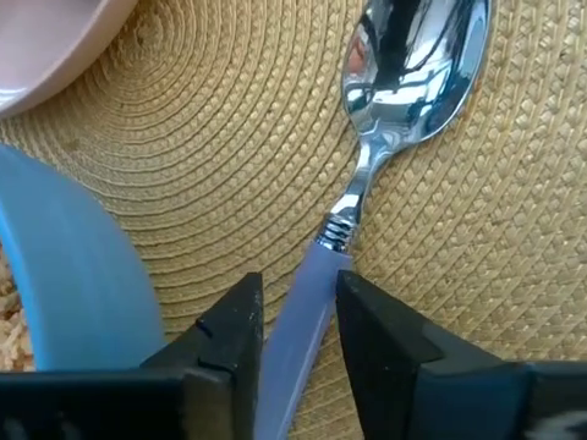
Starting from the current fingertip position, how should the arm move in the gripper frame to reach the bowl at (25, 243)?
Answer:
left: 5.8 cm, up: 2.4 cm, back: 2.5 cm
